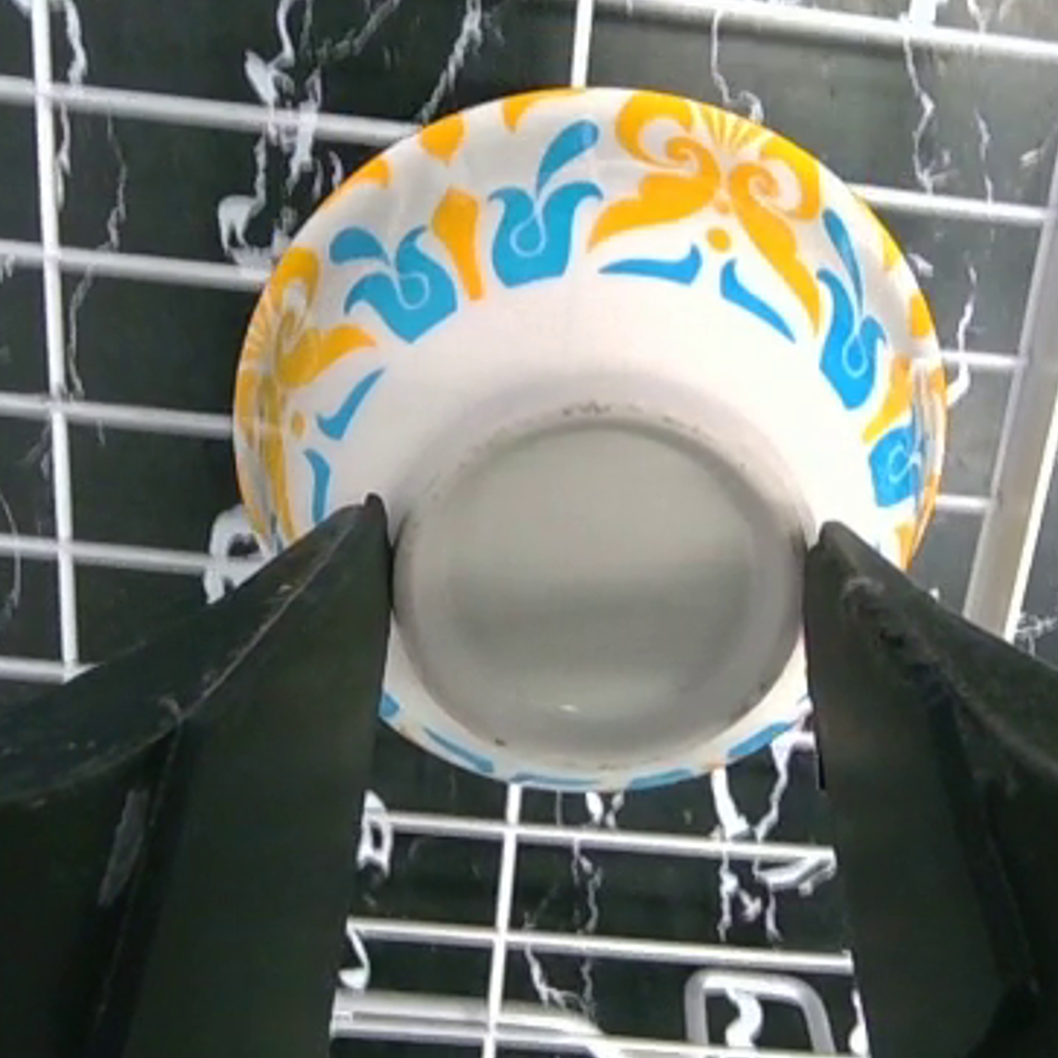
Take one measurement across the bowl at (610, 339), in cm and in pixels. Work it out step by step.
Actual size ≈ 9.7 cm
Opposite edges: (405, 140), (801, 714)
Size in pixels = sqrt((801 - 405)^2 + (714 - 140)^2) = 697 px
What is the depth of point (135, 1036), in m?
0.071
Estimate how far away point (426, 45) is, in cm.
22.3
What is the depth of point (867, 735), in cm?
10.8
